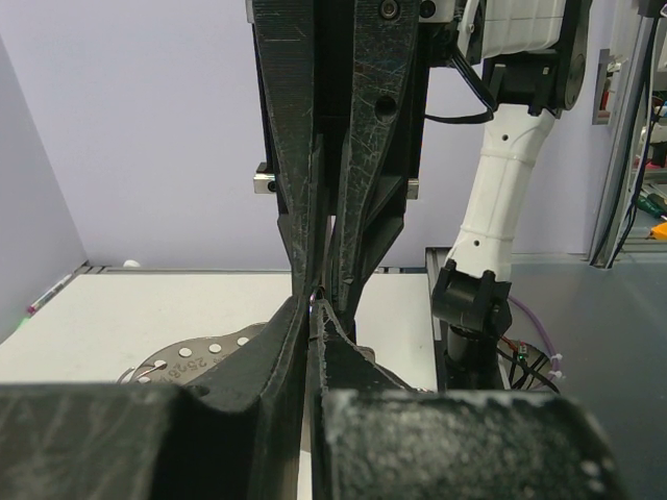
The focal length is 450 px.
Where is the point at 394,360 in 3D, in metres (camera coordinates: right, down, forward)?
(0.085, 0.156, 0.632)

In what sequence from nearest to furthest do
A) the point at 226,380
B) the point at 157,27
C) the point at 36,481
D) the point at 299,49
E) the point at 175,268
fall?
the point at 36,481
the point at 226,380
the point at 299,49
the point at 157,27
the point at 175,268

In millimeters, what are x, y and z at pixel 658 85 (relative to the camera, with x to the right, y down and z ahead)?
(478, -242, 669)

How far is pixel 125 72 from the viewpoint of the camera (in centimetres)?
78.8

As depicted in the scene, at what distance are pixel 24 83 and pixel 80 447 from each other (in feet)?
3.354

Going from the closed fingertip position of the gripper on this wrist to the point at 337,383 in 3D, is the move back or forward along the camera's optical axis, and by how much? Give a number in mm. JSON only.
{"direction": "back", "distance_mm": 70}

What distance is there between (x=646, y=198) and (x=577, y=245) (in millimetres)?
346

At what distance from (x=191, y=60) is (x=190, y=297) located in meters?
0.412

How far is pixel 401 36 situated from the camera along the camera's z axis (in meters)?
0.157

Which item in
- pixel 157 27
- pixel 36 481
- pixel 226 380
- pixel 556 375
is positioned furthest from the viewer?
pixel 157 27

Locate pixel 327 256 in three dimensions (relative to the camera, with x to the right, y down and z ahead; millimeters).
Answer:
(-2, 2, 160)

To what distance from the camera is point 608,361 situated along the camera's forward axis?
1.954 ft

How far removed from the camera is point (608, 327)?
65.2 cm

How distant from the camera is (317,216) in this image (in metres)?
0.161

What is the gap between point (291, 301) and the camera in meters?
0.138

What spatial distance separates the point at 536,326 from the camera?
66.5cm

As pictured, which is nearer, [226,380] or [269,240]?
[226,380]

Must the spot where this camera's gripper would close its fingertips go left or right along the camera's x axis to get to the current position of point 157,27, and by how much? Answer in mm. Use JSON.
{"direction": "left", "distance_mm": 284}

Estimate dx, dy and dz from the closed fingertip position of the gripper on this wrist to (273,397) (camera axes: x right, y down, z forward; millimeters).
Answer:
(-1, 5, -78)

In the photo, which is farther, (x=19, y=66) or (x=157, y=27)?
(x=19, y=66)

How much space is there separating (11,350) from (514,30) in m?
0.835

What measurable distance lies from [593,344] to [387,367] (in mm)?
288

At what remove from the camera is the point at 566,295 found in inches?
28.71

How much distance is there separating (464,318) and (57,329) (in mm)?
671

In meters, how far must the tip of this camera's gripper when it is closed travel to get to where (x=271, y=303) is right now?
0.641

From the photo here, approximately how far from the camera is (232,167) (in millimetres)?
847

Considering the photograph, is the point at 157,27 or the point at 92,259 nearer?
the point at 157,27
